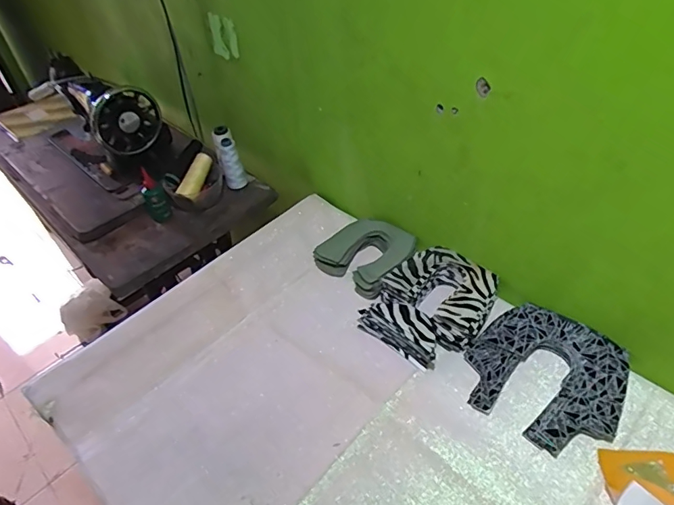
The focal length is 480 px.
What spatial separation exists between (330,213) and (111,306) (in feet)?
3.927

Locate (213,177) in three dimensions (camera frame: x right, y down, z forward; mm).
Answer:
(-269, -164, 1043)

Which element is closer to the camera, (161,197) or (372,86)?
(372,86)

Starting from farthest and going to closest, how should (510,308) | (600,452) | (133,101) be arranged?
(133,101), (510,308), (600,452)

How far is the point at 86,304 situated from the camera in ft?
5.699

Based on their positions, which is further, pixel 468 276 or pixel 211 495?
pixel 468 276

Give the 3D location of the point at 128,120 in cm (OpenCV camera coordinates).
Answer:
(-43.2, -27.3, 99.1)

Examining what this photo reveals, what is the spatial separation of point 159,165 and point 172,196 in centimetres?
28.2

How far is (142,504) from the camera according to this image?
607mm

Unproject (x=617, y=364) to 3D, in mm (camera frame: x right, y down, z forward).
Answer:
(380, 151, 649)

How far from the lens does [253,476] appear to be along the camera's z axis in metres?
0.618

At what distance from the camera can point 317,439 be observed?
2.103 ft

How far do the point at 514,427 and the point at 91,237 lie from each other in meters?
0.874

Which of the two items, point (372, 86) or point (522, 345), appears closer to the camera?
point (522, 345)

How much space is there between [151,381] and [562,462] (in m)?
0.600

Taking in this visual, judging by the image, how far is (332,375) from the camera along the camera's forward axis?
27.82 inches

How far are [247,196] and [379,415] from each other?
0.586m

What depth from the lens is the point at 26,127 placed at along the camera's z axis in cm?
145.4

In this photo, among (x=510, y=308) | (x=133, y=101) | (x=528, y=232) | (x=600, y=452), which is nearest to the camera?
(x=600, y=452)

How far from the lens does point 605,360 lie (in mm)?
652

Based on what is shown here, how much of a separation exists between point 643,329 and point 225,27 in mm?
903

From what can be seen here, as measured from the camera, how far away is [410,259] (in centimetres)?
80.3

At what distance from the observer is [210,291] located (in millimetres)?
850
